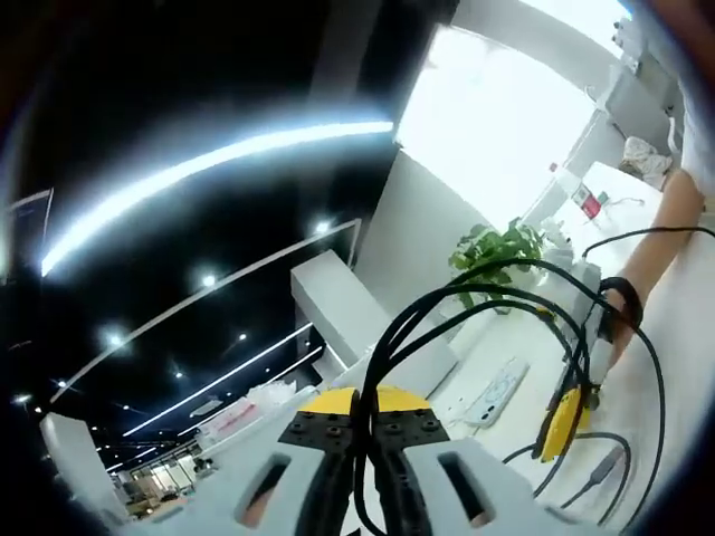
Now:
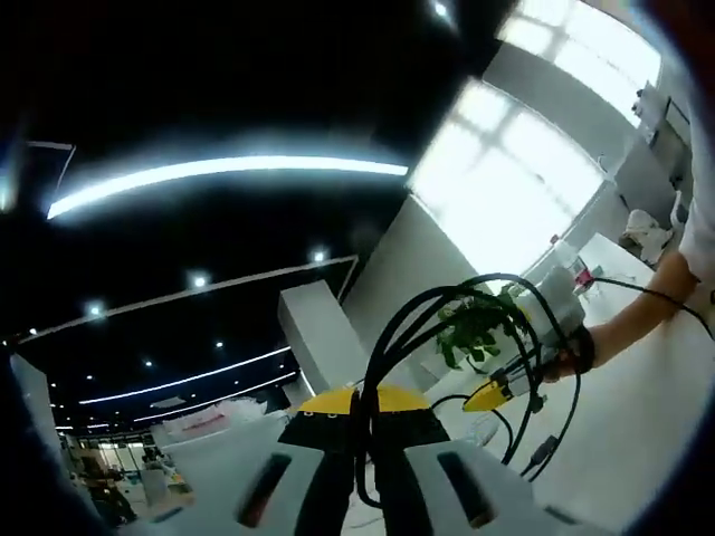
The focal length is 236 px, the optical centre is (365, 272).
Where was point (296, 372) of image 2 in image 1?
[322, 346]
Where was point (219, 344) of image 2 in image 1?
[242, 336]
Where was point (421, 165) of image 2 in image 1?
[405, 118]
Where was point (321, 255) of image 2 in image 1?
[322, 225]
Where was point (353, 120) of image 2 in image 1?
[327, 87]
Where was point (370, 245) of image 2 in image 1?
[370, 205]
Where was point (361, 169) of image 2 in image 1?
[345, 132]
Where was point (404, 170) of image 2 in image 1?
[390, 125]
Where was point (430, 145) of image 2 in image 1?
[411, 97]
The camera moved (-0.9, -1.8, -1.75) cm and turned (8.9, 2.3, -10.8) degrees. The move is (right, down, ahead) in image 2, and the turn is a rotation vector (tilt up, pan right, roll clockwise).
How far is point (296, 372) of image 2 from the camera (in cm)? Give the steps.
Match in image 1: (322, 346)
Lens distortion: too large to triangulate
Depth by eye ≈ 561.4 cm
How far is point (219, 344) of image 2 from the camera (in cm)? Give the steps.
Match in image 1: (242, 336)
Lens distortion: too large to triangulate
Depth by eye ≈ 361.8 cm
